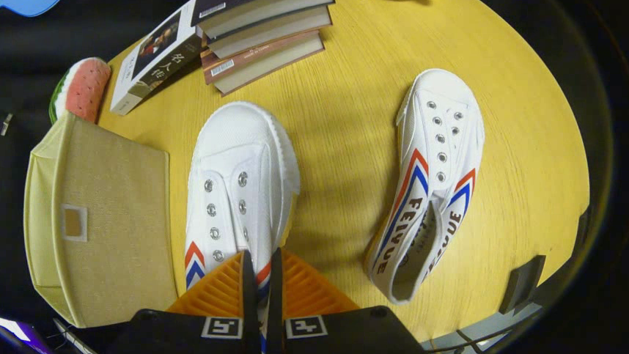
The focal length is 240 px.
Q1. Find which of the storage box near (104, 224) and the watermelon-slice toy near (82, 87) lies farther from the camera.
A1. The watermelon-slice toy.

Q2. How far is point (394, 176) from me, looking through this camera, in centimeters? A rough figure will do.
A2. Roughly 25 cm.

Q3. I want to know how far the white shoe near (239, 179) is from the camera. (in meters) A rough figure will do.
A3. Roughly 0.14 m.

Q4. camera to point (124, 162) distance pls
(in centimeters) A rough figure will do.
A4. Roughly 23 cm.

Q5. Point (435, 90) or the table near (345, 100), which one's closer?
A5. Point (435, 90).

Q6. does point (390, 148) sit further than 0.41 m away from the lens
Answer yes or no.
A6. No.

